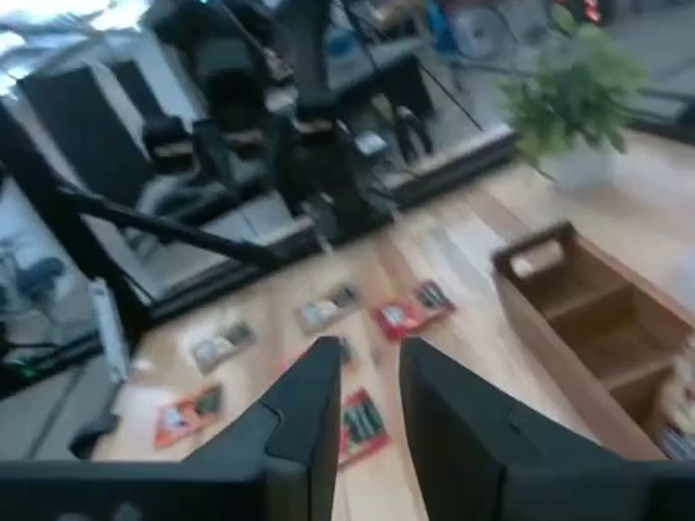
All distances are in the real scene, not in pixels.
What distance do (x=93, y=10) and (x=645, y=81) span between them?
4.228 meters

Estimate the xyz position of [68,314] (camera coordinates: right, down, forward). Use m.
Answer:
(-1.846, 0.360, 3.291)

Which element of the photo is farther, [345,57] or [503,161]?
[345,57]

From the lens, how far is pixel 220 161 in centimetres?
47.5

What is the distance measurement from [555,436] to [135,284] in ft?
2.583

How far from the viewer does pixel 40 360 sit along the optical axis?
0.802 m

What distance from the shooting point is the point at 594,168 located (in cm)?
57.0

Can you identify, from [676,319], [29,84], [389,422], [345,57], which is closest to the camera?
[676,319]

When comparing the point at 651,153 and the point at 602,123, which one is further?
the point at 651,153

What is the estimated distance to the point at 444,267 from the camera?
0.569 m

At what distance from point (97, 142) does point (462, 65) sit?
127.82 inches

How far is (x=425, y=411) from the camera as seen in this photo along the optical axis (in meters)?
0.087

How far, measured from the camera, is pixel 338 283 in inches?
25.26

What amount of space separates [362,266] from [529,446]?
0.591m

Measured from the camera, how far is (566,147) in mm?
522

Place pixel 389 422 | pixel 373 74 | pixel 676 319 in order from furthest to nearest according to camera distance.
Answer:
1. pixel 373 74
2. pixel 389 422
3. pixel 676 319

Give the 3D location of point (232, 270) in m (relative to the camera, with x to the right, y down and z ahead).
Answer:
(-0.177, 0.016, 0.783)

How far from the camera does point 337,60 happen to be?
136.0 cm

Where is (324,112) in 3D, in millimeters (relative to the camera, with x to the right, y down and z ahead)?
(-23, -146, 509)

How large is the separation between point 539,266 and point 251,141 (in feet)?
0.944

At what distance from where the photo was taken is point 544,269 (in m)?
0.437

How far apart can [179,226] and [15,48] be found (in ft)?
12.886

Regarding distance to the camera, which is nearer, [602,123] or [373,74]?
[602,123]
